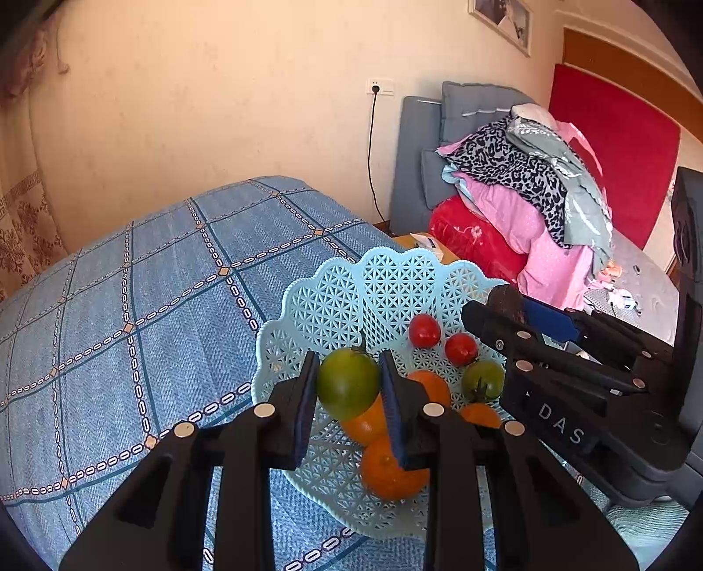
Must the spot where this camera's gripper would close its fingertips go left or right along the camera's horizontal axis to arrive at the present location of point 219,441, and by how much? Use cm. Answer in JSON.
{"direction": "left", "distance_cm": 4.0}

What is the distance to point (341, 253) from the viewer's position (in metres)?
0.309

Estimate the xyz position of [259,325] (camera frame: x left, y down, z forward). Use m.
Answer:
(0.078, 0.031, 0.227)

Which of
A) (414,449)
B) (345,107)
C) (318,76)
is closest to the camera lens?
(414,449)

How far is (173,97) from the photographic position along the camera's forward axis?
63.0 cm

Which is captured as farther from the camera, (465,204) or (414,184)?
(414,184)

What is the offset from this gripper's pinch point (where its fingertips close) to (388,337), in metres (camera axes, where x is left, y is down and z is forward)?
(-0.034, 0.005, 0.093)

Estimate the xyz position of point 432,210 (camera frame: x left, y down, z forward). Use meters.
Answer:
(-0.456, -0.432, 1.379)

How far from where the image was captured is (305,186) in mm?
444

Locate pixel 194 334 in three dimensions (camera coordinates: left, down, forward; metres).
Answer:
(0.140, 0.040, 0.216)

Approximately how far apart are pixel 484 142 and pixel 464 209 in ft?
1.327

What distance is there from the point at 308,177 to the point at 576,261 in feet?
4.050

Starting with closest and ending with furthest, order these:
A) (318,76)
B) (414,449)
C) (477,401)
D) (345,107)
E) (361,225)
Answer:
1. (414,449)
2. (477,401)
3. (361,225)
4. (318,76)
5. (345,107)

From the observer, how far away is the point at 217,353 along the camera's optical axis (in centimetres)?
20.6

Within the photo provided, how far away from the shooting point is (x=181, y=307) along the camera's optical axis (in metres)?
0.235

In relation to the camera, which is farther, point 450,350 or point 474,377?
point 450,350

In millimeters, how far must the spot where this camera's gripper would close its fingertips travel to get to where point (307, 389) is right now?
39

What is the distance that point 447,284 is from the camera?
230mm

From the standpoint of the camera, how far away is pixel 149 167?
734 millimetres

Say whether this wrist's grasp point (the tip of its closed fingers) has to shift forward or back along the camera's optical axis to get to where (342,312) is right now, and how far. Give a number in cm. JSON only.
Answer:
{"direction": "forward", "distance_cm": 8.2}

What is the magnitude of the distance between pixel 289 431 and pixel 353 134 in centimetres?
136.4

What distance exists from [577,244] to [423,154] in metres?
0.868

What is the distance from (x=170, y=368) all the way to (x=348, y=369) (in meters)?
0.181

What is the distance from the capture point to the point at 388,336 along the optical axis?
0.225 meters

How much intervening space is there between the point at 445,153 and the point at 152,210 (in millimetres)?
1388

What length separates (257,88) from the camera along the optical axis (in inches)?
31.35
